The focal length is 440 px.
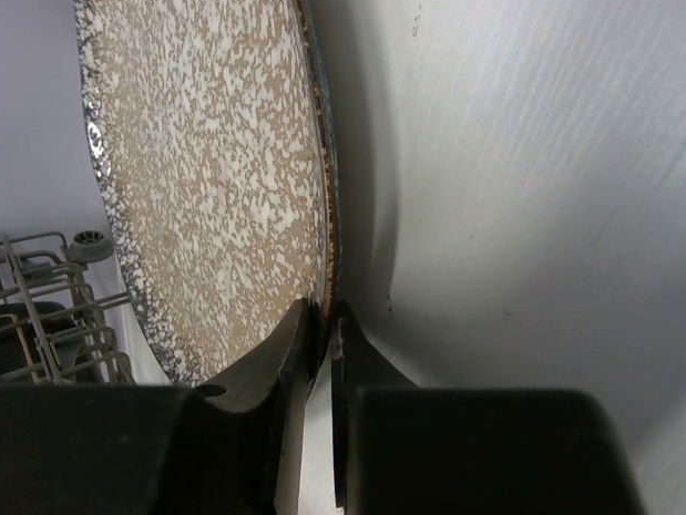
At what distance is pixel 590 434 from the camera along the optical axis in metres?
0.03

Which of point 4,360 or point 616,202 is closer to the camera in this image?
point 616,202

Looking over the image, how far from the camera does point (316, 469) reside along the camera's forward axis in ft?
0.62

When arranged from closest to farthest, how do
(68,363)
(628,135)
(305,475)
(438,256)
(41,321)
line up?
1. (628,135)
2. (438,256)
3. (305,475)
4. (68,363)
5. (41,321)

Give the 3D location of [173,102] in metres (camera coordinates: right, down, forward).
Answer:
(-0.084, -0.077, 0.215)

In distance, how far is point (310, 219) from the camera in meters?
0.14

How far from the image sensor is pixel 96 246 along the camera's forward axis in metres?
0.39

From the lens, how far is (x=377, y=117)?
0.12 m

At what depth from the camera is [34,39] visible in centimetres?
31.5

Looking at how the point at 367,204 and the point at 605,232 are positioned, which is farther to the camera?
the point at 367,204

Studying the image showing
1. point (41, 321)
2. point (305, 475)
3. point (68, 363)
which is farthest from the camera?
point (41, 321)

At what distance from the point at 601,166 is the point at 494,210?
23mm

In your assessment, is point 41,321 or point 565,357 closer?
point 565,357

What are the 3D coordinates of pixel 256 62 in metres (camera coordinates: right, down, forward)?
(-0.030, -0.067, 0.150)

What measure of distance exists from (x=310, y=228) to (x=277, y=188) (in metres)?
0.02

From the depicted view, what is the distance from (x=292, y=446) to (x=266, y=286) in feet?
0.30

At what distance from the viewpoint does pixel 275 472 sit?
0.216ft

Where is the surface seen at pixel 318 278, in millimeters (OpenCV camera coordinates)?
(-8, 7, 136)

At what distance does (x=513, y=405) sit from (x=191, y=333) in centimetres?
26.0

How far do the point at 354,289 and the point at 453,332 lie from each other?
1.54 inches

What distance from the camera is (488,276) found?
4.01 inches

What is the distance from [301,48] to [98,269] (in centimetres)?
39.4

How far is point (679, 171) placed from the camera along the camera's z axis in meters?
0.07
